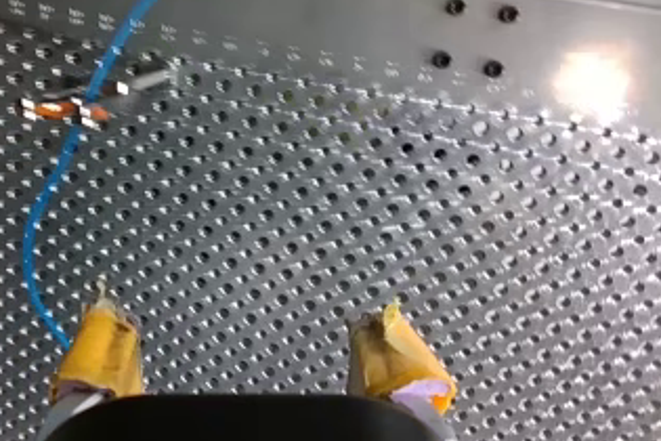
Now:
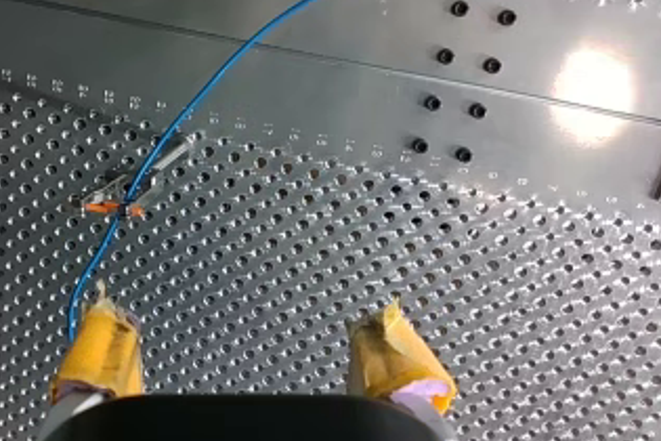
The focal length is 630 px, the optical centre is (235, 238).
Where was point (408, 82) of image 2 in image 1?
out of view
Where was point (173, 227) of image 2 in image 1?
[158, 173]
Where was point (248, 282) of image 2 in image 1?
[246, 234]
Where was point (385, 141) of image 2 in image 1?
[400, 57]
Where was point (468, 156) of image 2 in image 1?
[499, 70]
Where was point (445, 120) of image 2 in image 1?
[471, 27]
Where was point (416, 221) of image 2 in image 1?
[439, 154]
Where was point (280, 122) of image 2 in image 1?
[276, 41]
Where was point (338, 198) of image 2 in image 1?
[347, 129]
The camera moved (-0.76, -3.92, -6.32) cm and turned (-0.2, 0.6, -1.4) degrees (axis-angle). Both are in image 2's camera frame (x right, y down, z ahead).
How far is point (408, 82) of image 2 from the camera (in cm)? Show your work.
Match in image 1: out of view, so can't triangulate
Depth by eye ≈ 42.9 cm
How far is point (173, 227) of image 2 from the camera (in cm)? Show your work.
Match in image 1: (158, 173)
Lens distortion: small
With the camera's turn undone = (158, 173) rotated by (0.2, -0.6, 1.4) degrees = (153, 169)
Parallax in y = 169 - 227 = -58 px
Pixels from centre = 169 - 238 = -69 px
Depth = (focal length · move down - pixels from centre · move ahead) / parallax = (630 · (-3.92) - (-69) · (-6.32)) / (-58) = (-2469.6 - 436.08) / (-58) = -2905.68 / (-58) = 50.1 cm
